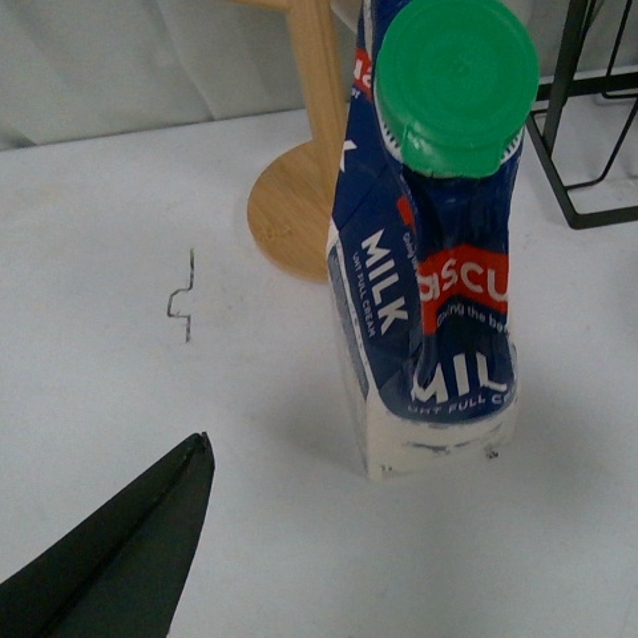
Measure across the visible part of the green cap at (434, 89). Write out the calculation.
Physical span ~ 2.8 cm
Endpoints: (375, 89), (536, 89)
Span in pixels = 536 - 375 = 161 px
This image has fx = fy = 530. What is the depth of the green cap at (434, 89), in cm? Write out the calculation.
Depth = focal length * physical span / span in pixels = 530 * 2.8 / 161 = 9.2 cm
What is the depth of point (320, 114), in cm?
27.4
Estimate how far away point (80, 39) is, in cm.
32.8
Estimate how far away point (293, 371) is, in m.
0.29
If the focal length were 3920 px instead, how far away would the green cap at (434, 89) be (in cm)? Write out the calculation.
Depth = focal length * physical span / span in pixels = 3920 * 2.8 / 161 = 68.2 cm
